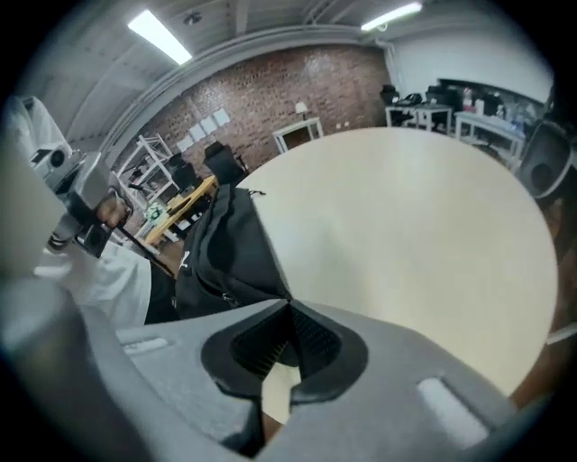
1. Which object has the greater depth, pixel <233, 169> or pixel <352, 120>?
(A) pixel <352, 120>
(B) pixel <233, 169>
(A)
2. Which object has the greater depth, pixel <332, 129> or pixel <199, 134>?
(A) pixel <199, 134>
(B) pixel <332, 129>
(B)
3. Which object has the greater depth, pixel <221, 167> or pixel <323, 117>?
(A) pixel <323, 117>
(B) pixel <221, 167>
(A)
4. Work out how far pixel <191, 155> is from the camera's viewpoint.
(A) 2.23 m
(B) 3.34 m
(A)
5. What's the length of the vector from pixel <352, 120> to pixel <221, 167>?
(A) 8.04 m
(B) 12.54 m
(C) 3.30 m
(D) 5.15 m
(C)
